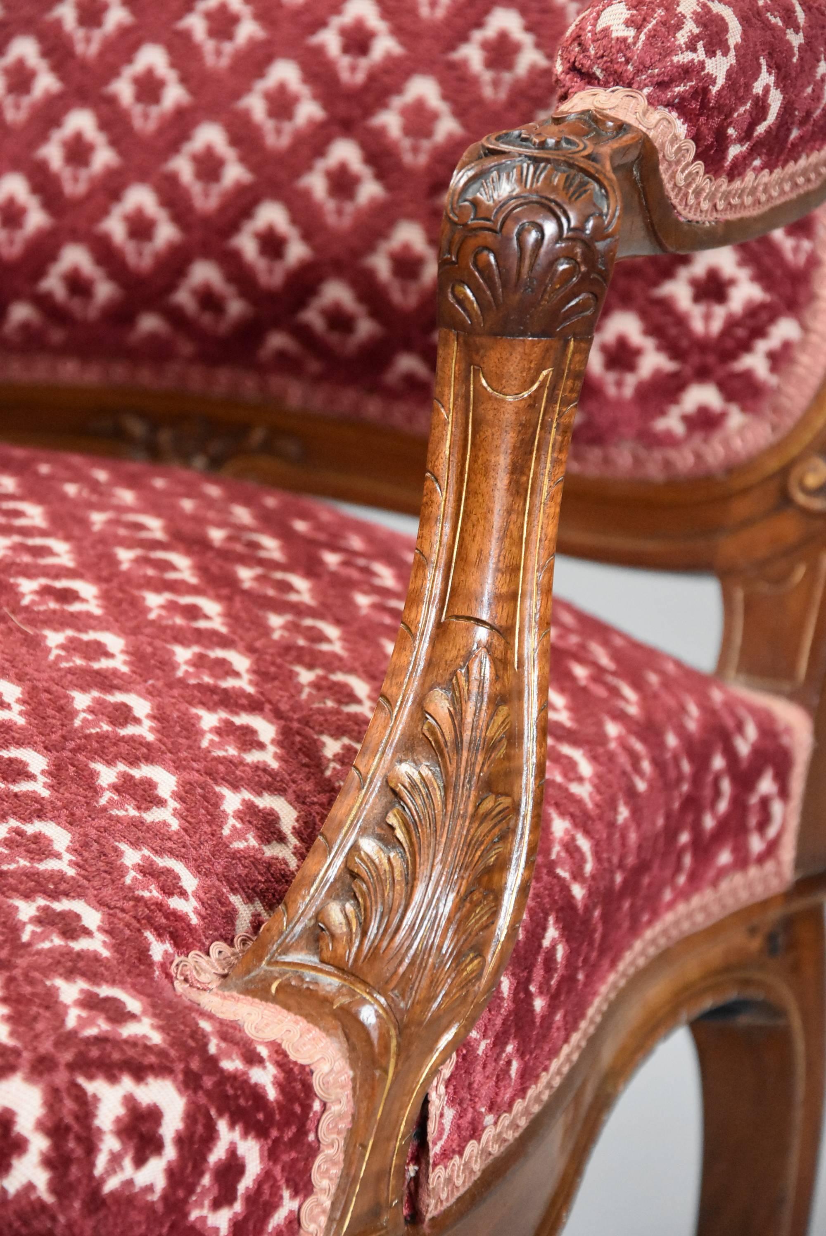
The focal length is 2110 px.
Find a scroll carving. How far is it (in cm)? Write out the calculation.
Position in the image: (430, 856)
Edge pixels: (393, 1003), (487, 654)
Size in pixels = sqrt((487 - 393)^2 + (1003 - 654)^2) = 361 px
Physical size: about 11.0 cm
Distance from the camera = focal length * physical size / size in pixels = 2110 * 11.0 / 361 = 64.3 cm
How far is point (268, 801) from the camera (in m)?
0.681
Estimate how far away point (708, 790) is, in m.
0.898
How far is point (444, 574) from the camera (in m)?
0.651
